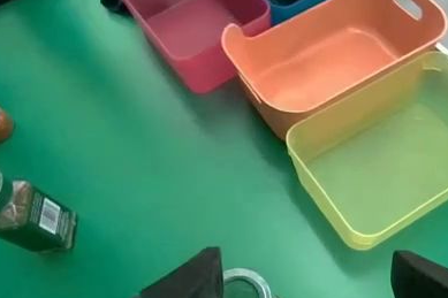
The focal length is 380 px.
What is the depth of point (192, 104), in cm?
45.2
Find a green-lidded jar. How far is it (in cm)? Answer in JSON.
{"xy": [13, 211], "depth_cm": 31.2}
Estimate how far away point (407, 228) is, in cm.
36.2
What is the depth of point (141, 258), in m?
0.37
